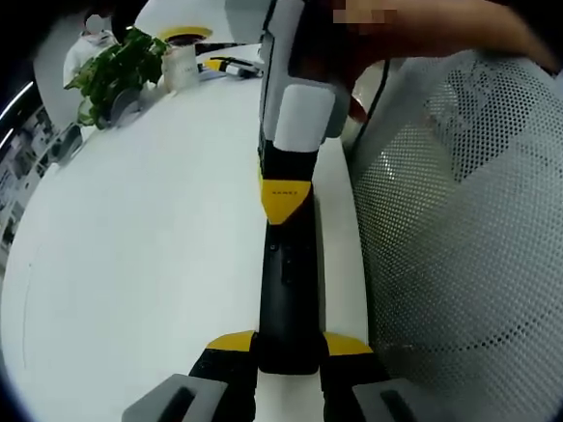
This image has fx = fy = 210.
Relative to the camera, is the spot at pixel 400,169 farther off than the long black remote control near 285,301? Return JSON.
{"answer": true}
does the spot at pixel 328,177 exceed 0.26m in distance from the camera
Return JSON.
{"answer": false}
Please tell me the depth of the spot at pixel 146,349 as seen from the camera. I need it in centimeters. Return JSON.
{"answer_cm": 10.7}
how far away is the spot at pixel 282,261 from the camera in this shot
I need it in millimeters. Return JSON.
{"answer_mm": 139}
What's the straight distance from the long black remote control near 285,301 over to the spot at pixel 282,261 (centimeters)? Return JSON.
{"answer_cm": 2.9}
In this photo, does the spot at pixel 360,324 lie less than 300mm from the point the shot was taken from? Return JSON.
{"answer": true}
